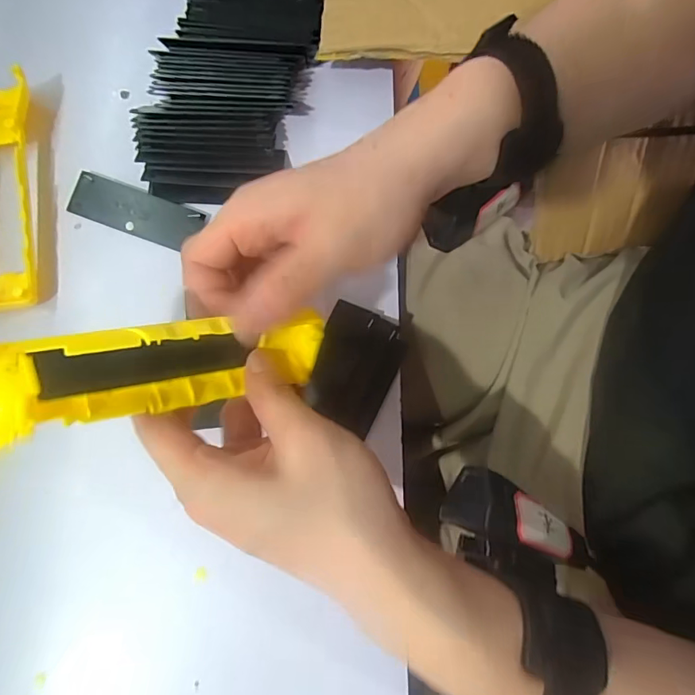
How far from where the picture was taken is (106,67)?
0.327m

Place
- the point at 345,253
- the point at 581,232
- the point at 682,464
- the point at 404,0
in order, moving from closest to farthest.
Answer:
the point at 345,253
the point at 682,464
the point at 404,0
the point at 581,232

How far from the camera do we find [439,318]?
32.8 centimetres

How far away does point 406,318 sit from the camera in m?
0.328

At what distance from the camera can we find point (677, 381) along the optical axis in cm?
23.3

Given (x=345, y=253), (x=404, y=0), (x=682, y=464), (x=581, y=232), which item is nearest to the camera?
(x=345, y=253)

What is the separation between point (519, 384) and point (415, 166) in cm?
18.4

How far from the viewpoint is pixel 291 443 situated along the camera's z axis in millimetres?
182

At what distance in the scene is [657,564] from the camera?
9.42 inches

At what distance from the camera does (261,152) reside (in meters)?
0.304

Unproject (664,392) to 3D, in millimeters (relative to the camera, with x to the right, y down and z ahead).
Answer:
(157, 22, 238)

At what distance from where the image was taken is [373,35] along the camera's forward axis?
0.968ft

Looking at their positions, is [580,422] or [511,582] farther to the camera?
[580,422]

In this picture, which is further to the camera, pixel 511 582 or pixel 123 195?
pixel 123 195

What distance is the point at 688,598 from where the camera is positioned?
0.232 m

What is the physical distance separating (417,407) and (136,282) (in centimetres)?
22.9

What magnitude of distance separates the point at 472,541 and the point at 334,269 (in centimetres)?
15.3

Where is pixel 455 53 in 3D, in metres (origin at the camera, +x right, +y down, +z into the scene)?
(0.067, -0.185, 0.291)

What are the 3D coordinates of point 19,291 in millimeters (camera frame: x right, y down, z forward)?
(-204, -35, 273)

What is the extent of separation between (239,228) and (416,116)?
0.094 m

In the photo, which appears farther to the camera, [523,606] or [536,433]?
[536,433]

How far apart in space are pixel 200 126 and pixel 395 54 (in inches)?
5.36

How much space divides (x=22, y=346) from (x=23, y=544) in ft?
0.926
